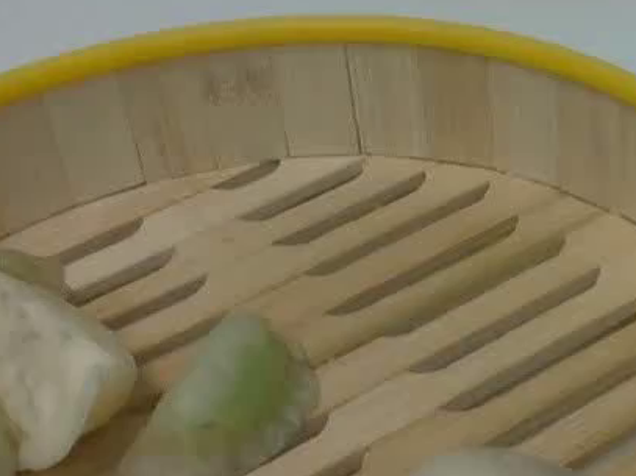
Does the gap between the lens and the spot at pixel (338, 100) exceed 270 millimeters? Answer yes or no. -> yes
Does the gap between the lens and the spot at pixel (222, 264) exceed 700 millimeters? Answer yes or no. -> no
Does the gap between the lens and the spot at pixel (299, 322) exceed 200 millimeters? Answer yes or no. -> yes
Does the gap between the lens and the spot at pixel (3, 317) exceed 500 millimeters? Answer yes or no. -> no
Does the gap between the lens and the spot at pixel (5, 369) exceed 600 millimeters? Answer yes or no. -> no
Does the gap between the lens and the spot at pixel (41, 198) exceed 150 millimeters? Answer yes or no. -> yes
